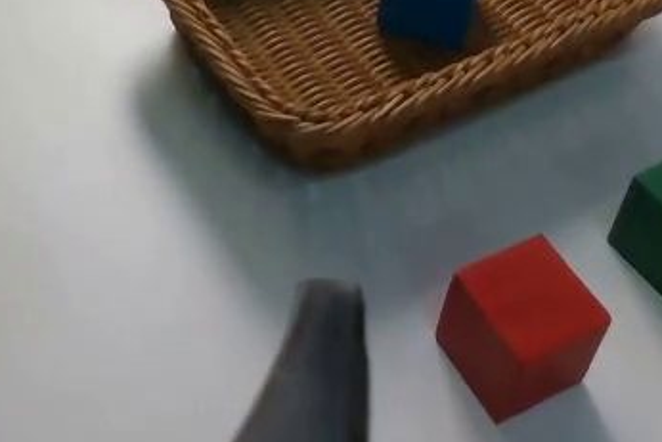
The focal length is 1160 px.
[request] To pick up the red cube near (523, 322), how wide is it across (metres)? Round it.
[reply] 0.07 metres.
[request] What's the camera depth reading for the red cube near (523, 322) (metres)? Round it.
[reply] 0.49 metres.
